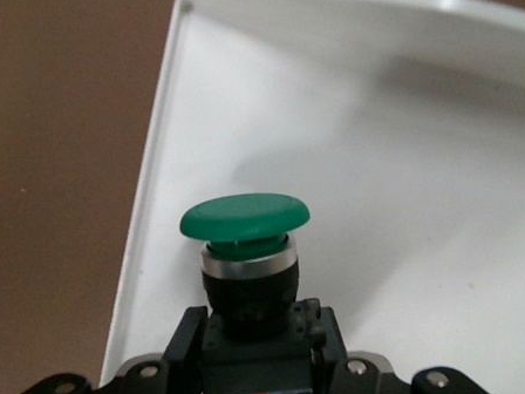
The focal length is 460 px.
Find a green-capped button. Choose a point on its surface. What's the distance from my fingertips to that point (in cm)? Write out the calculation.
Where the fingertips would meet: pixel (259, 330), depth ≈ 16.4 cm
Green-capped button: pixel (244, 226), depth ≈ 13.2 cm
Forward = object depth − fingertip depth = 13.2 − 16.4 = -3.2 cm
Right of the fingertips ≈ -0.2 cm
Down from the fingertips ≈ -4.2 cm
Total distance = √(forward² + right² + down²) = √((-3.2)² + (-0.2)² + (-4.2)²) = 5.3 cm
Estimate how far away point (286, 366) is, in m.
0.130
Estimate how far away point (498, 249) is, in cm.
25.0
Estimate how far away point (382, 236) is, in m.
0.246
